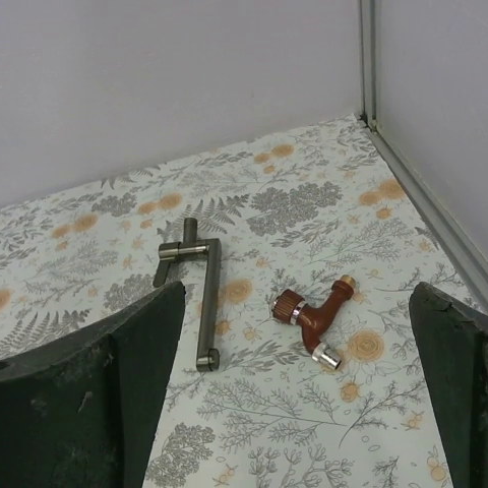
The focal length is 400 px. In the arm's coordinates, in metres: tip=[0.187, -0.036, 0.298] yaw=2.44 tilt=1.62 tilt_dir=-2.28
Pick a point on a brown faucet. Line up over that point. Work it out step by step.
Brown faucet: pixel (290, 309)
Spot straight below the gripper: (347, 475)
Offset right in the image: about -0.049 m
Offset up in the image: about 0.164 m
Image right, in the arm's axes = (cos(yaw), sin(yaw)) = (cos(2.44), sin(2.44)) = (-0.764, 0.645)
Image up, in the arm's axes = (-sin(yaw), cos(yaw)) = (-0.645, -0.764)
Move = offset right * image right + offset up * image up = -0.049 * (-0.764, 0.645) + 0.164 * (-0.645, -0.764) = (-0.068, -0.157) m
New position = tip + move = (0.187, -0.036) + (-0.068, -0.157) = (0.119, -0.193) m
Length of the move = sqrt((-0.068)^2 + (-0.157)^2) = 0.171 m
Lined up already (within 0.02 m)? 0.171 >= 0.02, so no
